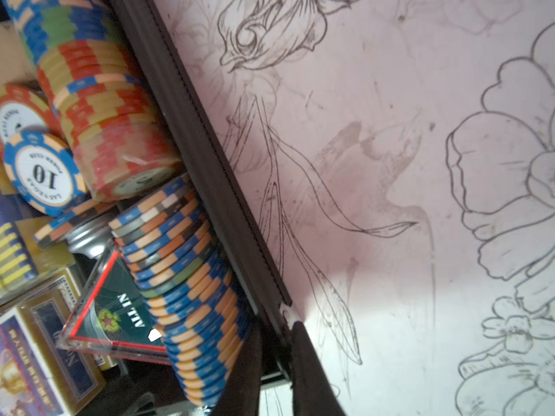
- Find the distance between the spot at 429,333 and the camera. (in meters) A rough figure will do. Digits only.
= 0.11
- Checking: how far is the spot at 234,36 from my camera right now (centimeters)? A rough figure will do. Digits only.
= 11
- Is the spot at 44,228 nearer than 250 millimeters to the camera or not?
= Yep
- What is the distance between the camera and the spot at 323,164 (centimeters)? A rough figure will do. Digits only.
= 11
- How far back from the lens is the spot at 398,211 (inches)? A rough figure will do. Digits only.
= 4
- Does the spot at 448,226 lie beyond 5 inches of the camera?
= Nope
